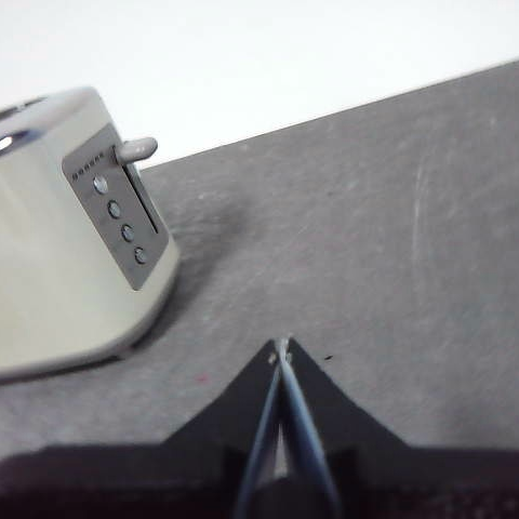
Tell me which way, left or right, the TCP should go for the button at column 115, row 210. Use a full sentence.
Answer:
Relative to my fingers, the button at column 115, row 210 is on my left.
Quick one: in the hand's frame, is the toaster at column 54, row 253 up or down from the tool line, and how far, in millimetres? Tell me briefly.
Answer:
Move the gripper 43 millimetres down.
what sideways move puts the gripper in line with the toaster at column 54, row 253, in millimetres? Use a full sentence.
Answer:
The side offset from the fingertips to the toaster at column 54, row 253 works out to 152 millimetres to the left.
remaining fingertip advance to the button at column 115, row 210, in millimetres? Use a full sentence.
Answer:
Counting only the direction the gripper points, the button at column 115, row 210 is ahead of the jaw tips by 245 millimetres.
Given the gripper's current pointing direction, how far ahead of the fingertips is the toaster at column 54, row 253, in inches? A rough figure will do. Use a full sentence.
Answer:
The forward offset of the toaster at column 54, row 253 from the gripper's fingertips along the tool axis is 8 inches.
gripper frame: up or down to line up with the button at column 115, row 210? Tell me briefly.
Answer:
Move down.
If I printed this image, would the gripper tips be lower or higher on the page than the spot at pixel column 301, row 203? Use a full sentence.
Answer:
In the image, the gripper tips appear lower than the spot at pixel column 301, row 203.
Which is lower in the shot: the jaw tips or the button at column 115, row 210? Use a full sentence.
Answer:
In the shot, the jaw tips appear lower than the button at column 115, row 210.
